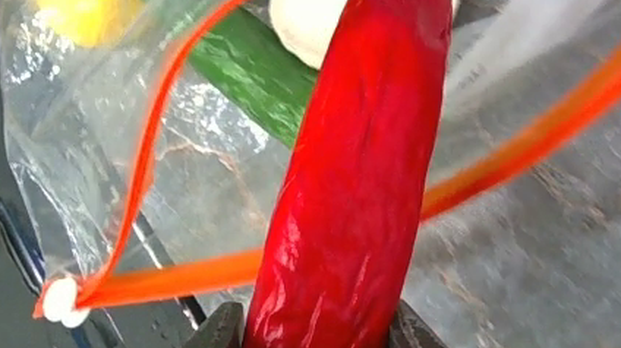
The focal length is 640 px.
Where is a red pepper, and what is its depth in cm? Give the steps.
Location: (339, 249)
Edge pixels: (284, 183), (418, 217)
Span in the image = √((418 − 284)² + (217 − 183)²) = 138 px
Real span ≈ 2.8 cm
Depth = focal length × real span ÷ span in the image = 640 × 2.8 ÷ 138 = 13.0 cm
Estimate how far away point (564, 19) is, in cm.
18.1
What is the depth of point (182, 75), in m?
0.265
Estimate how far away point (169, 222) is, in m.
0.270
